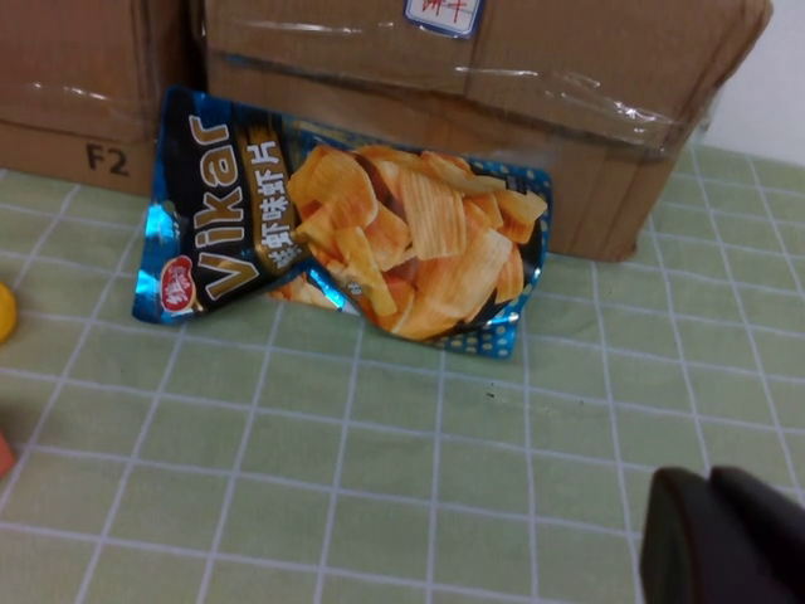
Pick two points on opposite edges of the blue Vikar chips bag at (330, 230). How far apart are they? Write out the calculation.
True size ~ 21.8 cm
Opposite edges: (153, 203), (543, 264)
Size in pixels = sqrt((543 - 153)**2 + (264 - 203)**2) = 395 px
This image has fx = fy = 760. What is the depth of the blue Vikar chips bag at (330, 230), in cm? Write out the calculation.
Distance = focal length * true size / size in pixels = 760 * 21.8 / 395 = 41.9 cm
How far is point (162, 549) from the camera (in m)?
0.336
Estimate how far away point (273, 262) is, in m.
0.406
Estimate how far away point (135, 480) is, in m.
0.356
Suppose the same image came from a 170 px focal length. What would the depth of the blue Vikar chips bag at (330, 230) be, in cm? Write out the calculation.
Distance = focal length * true size / size in pixels = 170 * 21.8 / 395 = 9.4 cm
